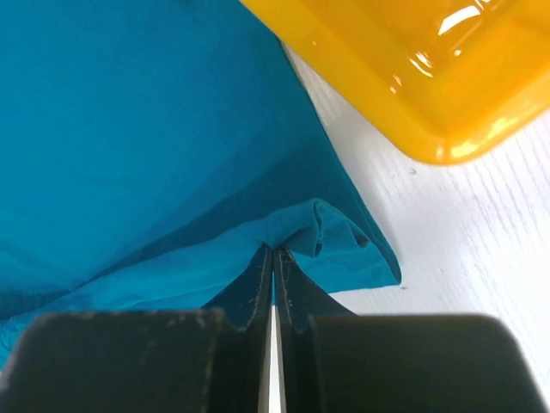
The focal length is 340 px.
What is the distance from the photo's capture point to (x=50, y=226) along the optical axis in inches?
12.10

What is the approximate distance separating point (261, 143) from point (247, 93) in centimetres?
2.9

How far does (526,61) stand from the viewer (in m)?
0.098

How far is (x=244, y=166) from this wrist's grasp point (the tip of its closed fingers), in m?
0.077

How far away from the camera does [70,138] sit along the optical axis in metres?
0.242

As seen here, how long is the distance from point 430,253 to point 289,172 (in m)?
0.097

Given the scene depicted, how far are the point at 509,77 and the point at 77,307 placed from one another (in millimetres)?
410

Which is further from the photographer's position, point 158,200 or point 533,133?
point 158,200

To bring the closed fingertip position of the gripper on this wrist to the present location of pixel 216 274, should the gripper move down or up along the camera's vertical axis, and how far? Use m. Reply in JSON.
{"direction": "down", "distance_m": 0.032}

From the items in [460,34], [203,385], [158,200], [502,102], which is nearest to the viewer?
[203,385]

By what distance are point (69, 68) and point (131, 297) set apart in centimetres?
20.6

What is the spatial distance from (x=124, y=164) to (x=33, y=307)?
0.290 meters

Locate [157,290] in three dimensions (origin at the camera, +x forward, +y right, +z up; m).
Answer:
(0.300, -0.106, -0.071)

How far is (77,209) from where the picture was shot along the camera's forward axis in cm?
28.2

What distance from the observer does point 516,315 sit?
202 mm

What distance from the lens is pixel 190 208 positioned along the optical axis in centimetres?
24.1

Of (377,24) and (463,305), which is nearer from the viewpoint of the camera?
(377,24)

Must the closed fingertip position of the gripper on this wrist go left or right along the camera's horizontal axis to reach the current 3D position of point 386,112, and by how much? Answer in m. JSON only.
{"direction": "right", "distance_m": 0.037}

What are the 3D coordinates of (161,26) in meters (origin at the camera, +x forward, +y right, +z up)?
(0.178, -0.062, 0.099)

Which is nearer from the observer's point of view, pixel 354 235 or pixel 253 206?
pixel 354 235

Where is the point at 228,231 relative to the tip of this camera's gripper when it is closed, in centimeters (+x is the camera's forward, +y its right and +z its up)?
(9.2, -3.3, 0.3)

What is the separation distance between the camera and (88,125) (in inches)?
9.04

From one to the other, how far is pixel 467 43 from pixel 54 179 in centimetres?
29.5

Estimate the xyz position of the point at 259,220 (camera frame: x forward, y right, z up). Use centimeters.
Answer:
(22.5, -1.1, -0.6)

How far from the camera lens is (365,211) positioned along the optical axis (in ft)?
0.650

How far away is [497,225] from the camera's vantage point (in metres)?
0.178

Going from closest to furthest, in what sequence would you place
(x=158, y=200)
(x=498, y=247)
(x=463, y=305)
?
(x=498, y=247)
(x=463, y=305)
(x=158, y=200)
